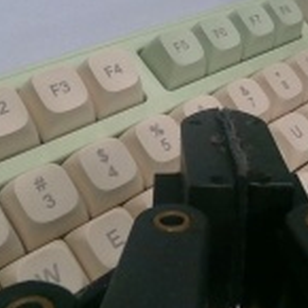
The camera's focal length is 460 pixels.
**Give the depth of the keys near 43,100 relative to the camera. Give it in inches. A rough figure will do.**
approximately 5 inches

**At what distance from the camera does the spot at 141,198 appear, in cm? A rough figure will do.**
approximately 13 centimeters

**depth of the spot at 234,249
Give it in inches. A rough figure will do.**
approximately 3 inches

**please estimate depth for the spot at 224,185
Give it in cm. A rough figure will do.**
approximately 8 centimeters

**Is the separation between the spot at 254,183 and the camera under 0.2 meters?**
yep

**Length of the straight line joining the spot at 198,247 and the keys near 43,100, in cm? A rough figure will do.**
approximately 8 centimeters

